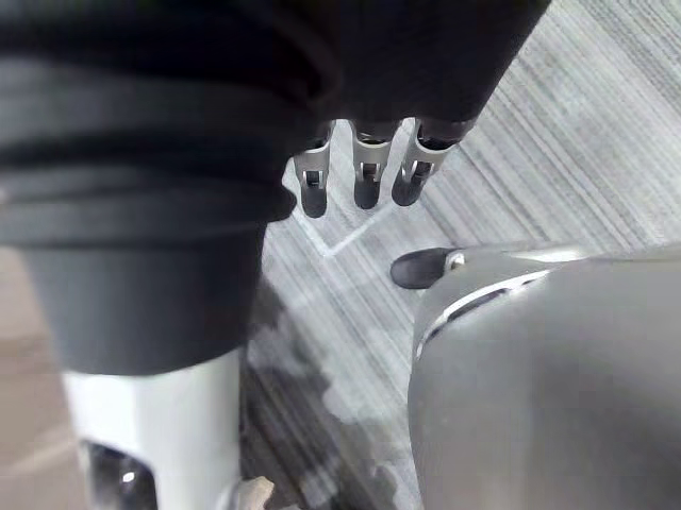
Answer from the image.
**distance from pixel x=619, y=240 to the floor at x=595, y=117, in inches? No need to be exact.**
7 inches

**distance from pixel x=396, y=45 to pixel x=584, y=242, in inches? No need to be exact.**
21 inches

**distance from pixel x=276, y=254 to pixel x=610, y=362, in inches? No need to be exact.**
22 inches

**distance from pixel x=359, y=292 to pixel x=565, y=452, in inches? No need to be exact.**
19 inches

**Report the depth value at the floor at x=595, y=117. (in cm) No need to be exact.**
48 centimetres

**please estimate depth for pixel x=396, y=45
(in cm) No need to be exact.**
8 centimetres

